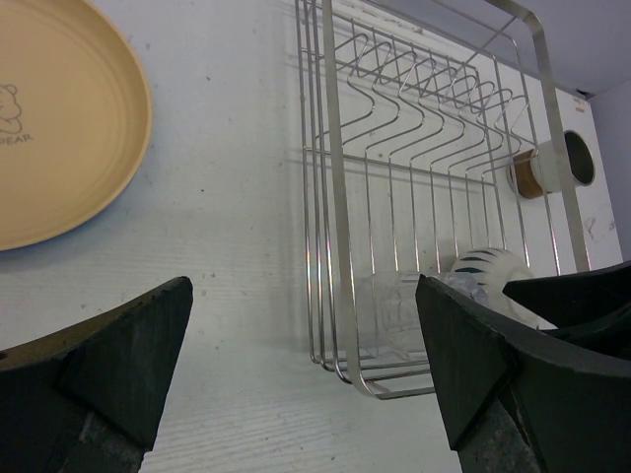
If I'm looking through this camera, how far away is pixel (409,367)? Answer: 15.7 inches
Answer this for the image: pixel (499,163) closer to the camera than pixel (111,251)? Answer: no
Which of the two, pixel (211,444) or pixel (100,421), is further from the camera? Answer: pixel (211,444)
